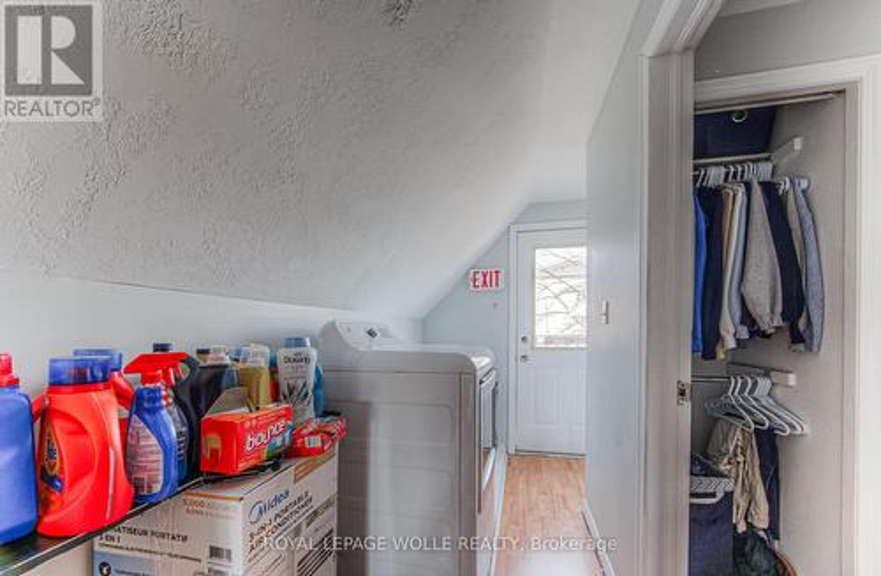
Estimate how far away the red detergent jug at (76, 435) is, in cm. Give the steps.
Edge pixels: (82, 356), (83, 534)
Actual size ≈ 29.1 cm
Size in pixels = √((83 − 82)² + (534 − 356)²) = 178 px
Focal length ≈ 380 px
Depth = focal length × actual size / size in pixels = 380 × 29.1 / 178 = 62.1 cm
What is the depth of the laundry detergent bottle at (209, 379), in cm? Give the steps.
Edge pixels: (200, 348), (200, 418)
Actual size ≈ 17.6 cm
Size in pixels = 418 − 348 = 70 px
Depth = focal length × actual size / size in pixels = 380 × 17.6 / 70 = 95.5 cm
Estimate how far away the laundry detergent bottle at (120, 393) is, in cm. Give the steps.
Edge pixels: (74, 349), (125, 436)
Actual size ≈ 19.5 cm
Size in pixels = √((125 − 74)² + (436 − 349)²) = 101 px
Depth = focal length × actual size / size in pixels = 380 × 19.5 / 101 = 73.4 cm
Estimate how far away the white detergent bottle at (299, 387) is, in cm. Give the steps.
Edge pixels: (297, 336), (297, 426)
Actual size ≈ 29.2 cm
Size in pixels = 426 − 336 = 90 px
Depth = focal length × actual size / size in pixels = 380 × 29.2 / 90 = 123.3 cm
